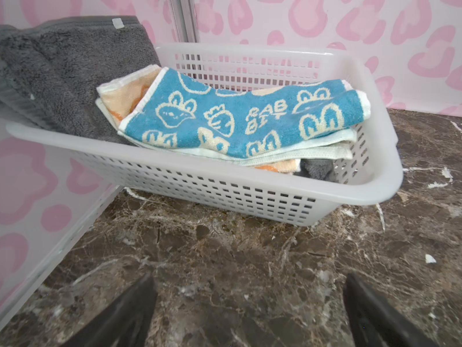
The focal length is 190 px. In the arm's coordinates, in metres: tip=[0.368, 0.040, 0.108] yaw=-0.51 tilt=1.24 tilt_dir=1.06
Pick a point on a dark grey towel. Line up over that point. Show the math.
Dark grey towel: pixel (61, 75)
Where the gripper would land: (247, 325)
Offset right in the image ≈ -0.181 m
Offset up in the image ≈ 0.172 m
Image right, in the arm's axes = (cos(yaw), sin(yaw)) = (cos(-0.51), sin(-0.51)) = (0.873, -0.488)
Image up, in the arm's axes = (-sin(yaw), cos(yaw)) = (0.488, 0.873)
Move = offset right * image right + offset up * image up = -0.181 * (0.873, -0.488) + 0.172 * (0.488, 0.873) = (-0.074, 0.238) m
Target = tip + move = (0.368, 0.040) + (-0.074, 0.238) = (0.294, 0.278) m
Distance to move = sqrt((-0.074)^2 + 0.238^2) = 0.249 m
Lined up to begin with (within 0.02 m)? 0.249 >= 0.02, so no
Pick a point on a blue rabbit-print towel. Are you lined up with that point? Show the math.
Blue rabbit-print towel: pixel (241, 120)
Where the gripper would land: (247, 325)
Offset right in the image ≈ -0.004 m
Offset up in the image ≈ 0.192 m
Image right, in the arm's axes = (cos(yaw), sin(yaw)) = (cos(-0.51), sin(-0.51)) = (0.873, -0.488)
Image up, in the arm's axes = (-sin(yaw), cos(yaw)) = (0.488, 0.873)
Move = offset right * image right + offset up * image up = -0.004 * (0.873, -0.488) + 0.192 * (0.488, 0.873) = (0.090, 0.170) m
Target = tip + move = (0.368, 0.040) + (0.090, 0.170) = (0.458, 0.210) m
Distance to move = sqrt(0.090^2 + 0.170^2) = 0.192 m
Lined up (within 0.02 m)? 0.192 >= 0.02, so no
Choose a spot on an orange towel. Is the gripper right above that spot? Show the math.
Orange towel: pixel (121, 99)
Where the gripper would land: (247, 325)
Offset right in the image ≈ -0.134 m
Offset up in the image ≈ 0.175 m
Image right, in the arm's axes = (cos(yaw), sin(yaw)) = (cos(-0.51), sin(-0.51)) = (0.873, -0.488)
Image up, in the arm's axes = (-sin(yaw), cos(yaw)) = (0.488, 0.873)
Move = offset right * image right + offset up * image up = -0.134 * (0.873, -0.488) + 0.175 * (0.488, 0.873) = (-0.032, 0.218) m
Target = tip + move = (0.368, 0.040) + (-0.032, 0.218) = (0.336, 0.258) m
Distance to move = sqrt((-0.032)^2 + 0.218^2) = 0.220 m
Lined up (within 0.02 m)? 0.220 >= 0.02, so no
